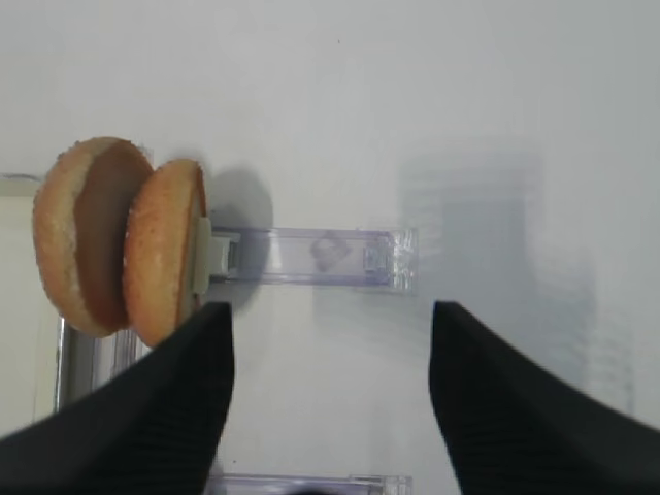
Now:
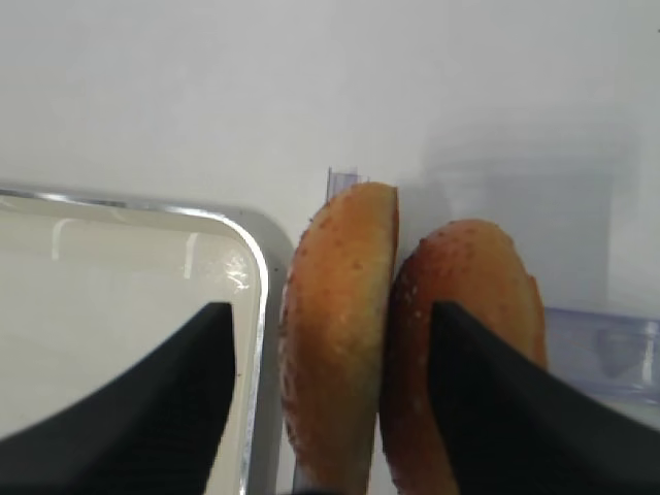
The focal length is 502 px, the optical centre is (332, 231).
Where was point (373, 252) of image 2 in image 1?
[77, 165]
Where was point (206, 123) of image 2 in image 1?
[30, 116]
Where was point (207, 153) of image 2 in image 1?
[32, 138]
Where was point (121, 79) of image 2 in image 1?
out of view
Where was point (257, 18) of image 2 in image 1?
[64, 39]
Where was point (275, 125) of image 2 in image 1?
[82, 115]
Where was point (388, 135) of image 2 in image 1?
[164, 118]
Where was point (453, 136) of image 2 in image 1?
[208, 116]
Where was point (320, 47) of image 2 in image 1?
[112, 58]
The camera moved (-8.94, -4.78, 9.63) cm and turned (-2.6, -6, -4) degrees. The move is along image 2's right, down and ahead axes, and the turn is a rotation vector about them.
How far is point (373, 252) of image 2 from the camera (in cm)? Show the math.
Match in image 1: (77, 165)
Lens distortion: small
Without the rotation = (77, 165) rotated by (2.6, 6, 4) degrees = (144, 130)
Parallax in x = 144 - 373 = -229 px
Pixels from centre = 144 - 332 = -188 px
Depth = (focal length * move right - pixels from centre * move ahead) / parallax = (502 * (-8.94) - (-188) * 9.63) / (-229) = (-4487.88 - (-1810.44)) / (-229) = -2677.44 / (-229) = 11.7 cm
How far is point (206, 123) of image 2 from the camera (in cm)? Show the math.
Match in image 1: (30, 116)
Lens distortion: small
Without the rotation = (30, 116) rotated by (2.6, 6, 4) degrees = (103, 80)
Parallax in x = 103 - 206 = -103 px
Pixels from centre = 103 - 332 = -229 px
Depth = (focal length * move right - pixels from centre * move ahead) / parallax = (502 * (-8.94) - (-229) * 9.63) / (-103) = (-4487.88 - (-2205.27)) / (-103) = -2282.61 / (-103) = 22.2 cm
